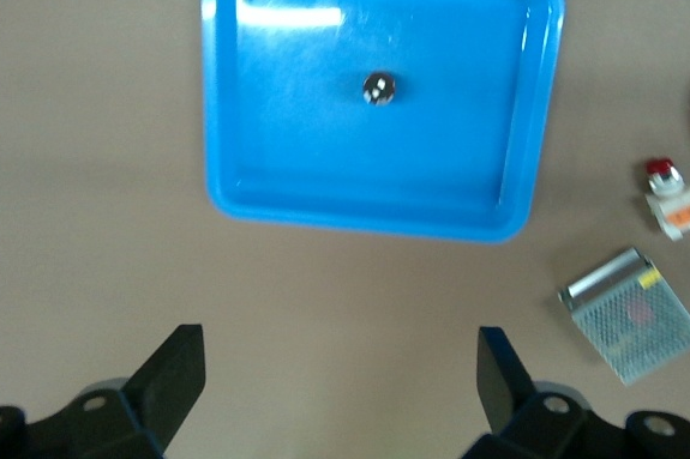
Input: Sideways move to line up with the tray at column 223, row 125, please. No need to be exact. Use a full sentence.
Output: The side-to-side move that centers the gripper on the tray is 14 cm to the left.
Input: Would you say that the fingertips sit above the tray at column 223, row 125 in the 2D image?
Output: No.
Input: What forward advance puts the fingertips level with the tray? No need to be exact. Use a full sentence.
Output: The gripper's remaining advance to be level with the tray is 32 cm.
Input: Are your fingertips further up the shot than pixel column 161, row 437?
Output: Yes.
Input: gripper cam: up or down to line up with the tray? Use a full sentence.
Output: In the camera picture, the jaws need to travel toward the tray by going up.
